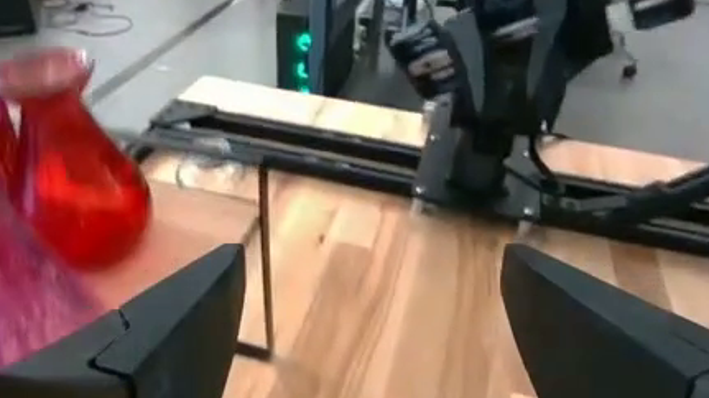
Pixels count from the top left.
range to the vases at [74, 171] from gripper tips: 19 cm
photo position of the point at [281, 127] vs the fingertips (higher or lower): higher
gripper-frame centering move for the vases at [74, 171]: 13 cm left, 3 cm down
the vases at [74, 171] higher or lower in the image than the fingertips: higher
